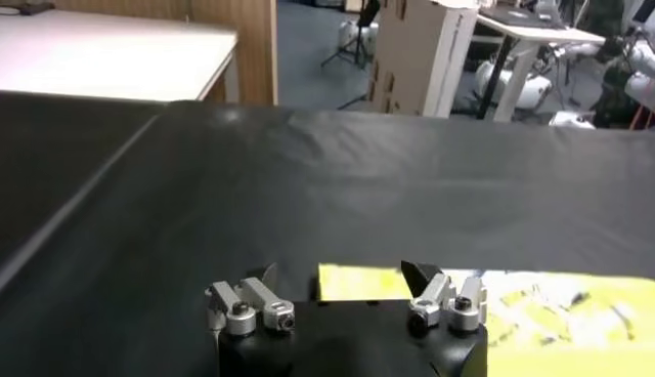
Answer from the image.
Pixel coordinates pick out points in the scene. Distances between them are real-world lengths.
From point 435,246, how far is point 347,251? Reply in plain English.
Roughly 0.094 metres in a straight line.
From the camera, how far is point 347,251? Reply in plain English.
Around 0.330 metres.
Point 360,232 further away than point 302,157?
Nope.
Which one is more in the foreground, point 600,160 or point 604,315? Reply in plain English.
Point 604,315 is nearer the lens.
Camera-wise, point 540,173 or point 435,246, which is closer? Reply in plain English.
Closer: point 435,246
